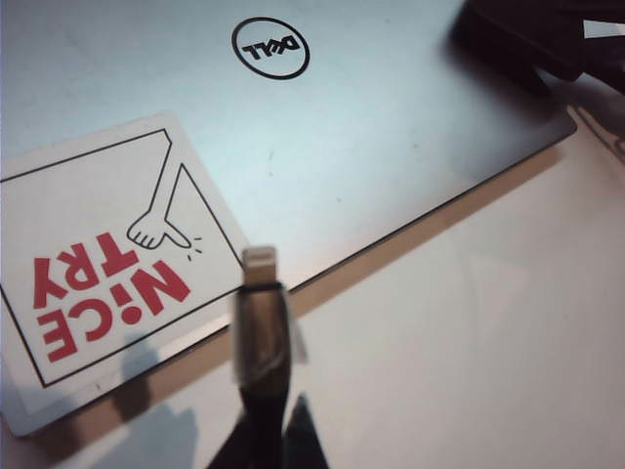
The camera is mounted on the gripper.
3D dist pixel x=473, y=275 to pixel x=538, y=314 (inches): 1.6
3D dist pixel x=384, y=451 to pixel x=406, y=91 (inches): 7.2
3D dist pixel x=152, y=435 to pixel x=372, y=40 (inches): 8.9
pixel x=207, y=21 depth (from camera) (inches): 8.8
